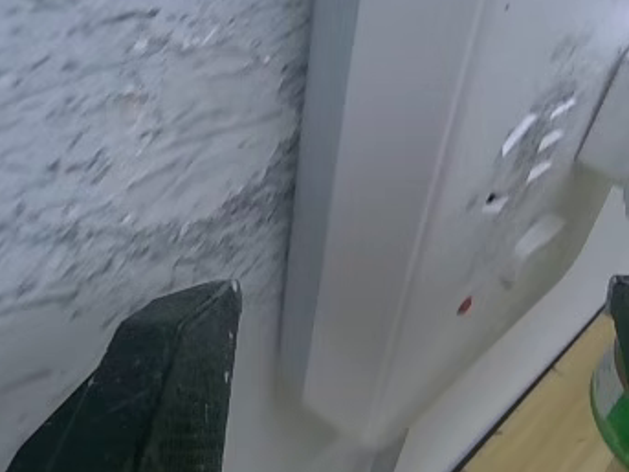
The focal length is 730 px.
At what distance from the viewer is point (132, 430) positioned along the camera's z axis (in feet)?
0.221

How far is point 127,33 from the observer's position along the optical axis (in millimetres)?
85

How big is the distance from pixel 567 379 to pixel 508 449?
6.9cm

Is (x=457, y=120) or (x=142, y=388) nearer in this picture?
(x=142, y=388)

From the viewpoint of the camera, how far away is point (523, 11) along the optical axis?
0.095 meters

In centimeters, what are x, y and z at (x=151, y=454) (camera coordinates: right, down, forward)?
(-1.5, 2.0, 6.7)

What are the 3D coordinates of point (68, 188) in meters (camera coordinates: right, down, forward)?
(-0.030, -0.006, 0.091)

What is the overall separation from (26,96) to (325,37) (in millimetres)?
42

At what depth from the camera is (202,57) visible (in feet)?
0.311

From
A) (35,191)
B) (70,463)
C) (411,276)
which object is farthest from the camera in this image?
(411,276)

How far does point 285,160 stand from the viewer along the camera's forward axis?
0.118 m

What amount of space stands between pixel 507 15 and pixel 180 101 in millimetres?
43

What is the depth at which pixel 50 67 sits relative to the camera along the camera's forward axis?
0.081 m

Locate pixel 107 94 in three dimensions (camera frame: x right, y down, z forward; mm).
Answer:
(-24, -17, 88)

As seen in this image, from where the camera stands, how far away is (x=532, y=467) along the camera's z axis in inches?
14.36

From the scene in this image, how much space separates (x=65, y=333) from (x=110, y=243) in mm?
14

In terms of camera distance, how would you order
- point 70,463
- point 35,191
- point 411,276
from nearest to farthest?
1. point 70,463
2. point 35,191
3. point 411,276

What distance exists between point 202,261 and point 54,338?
2.5cm

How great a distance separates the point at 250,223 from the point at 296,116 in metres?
0.019

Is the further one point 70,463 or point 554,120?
point 554,120

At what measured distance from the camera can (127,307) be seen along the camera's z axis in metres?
0.109

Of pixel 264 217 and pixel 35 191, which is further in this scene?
pixel 264 217

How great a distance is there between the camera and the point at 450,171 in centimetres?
10.6
